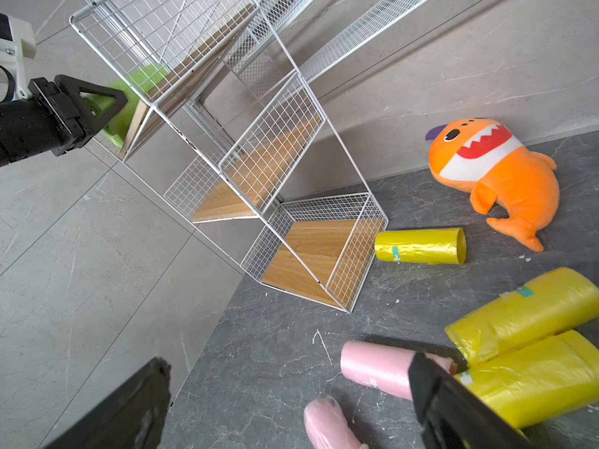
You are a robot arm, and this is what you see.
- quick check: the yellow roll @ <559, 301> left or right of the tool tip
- right
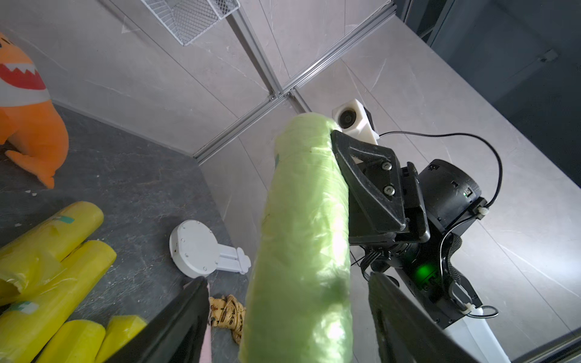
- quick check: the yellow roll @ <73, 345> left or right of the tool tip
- left
